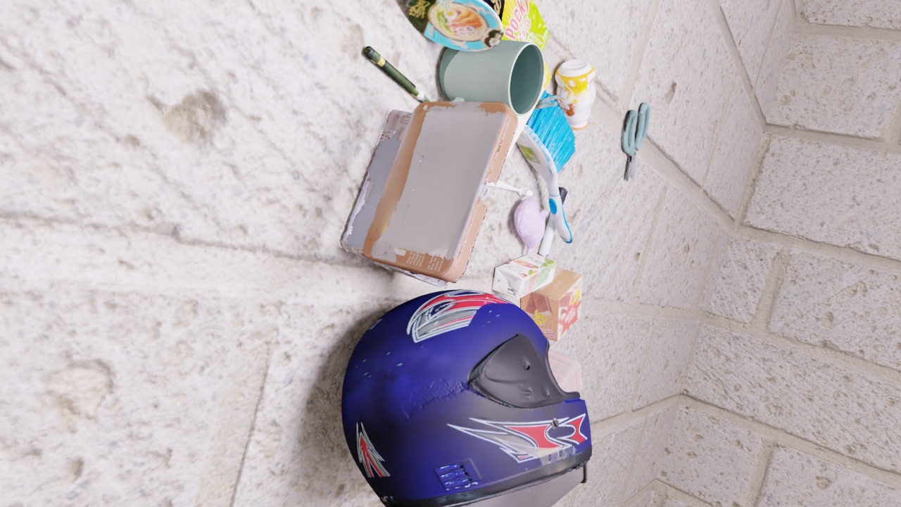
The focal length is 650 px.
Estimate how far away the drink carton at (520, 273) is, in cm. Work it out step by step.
Edges: (493, 291), (553, 260)
Actual span parallel to the image plane ≈ 11.2 cm
Span in pixels = sqrt((553 - 493)^2 + (291 - 260)^2) = 68 px
Distance = focal length * actual span / span in pixels = 650 * 11.2 / 68 = 107.1 cm
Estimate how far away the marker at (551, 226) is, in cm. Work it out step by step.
Edges: (563, 187), (542, 256)
Actual span parallel to the image plane ≈ 12.8 cm
Span in pixels = sqrt((563 - 542)^2 + (256 - 187)^2) = 72 px
Distance = focal length * actual span / span in pixels = 650 * 12.8 / 72 = 115.6 cm
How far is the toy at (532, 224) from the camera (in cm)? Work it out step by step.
Edges: (529, 196), (529, 252)
Actual span parallel to the image plane ≈ 9.2 cm
Span in pixels = 252 - 196 = 56 px
Distance = focal length * actual span / span in pixels = 650 * 9.2 / 56 = 106.8 cm
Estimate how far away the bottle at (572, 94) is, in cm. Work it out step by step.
Edges: (574, 59), (576, 130)
Actual span parallel to the image plane ≈ 11.4 cm
Span in pixels = sqrt((576 - 574)^2 + (130 - 59)^2) = 71 px
Distance = focal length * actual span / span in pixels = 650 * 11.4 / 71 = 104.4 cm
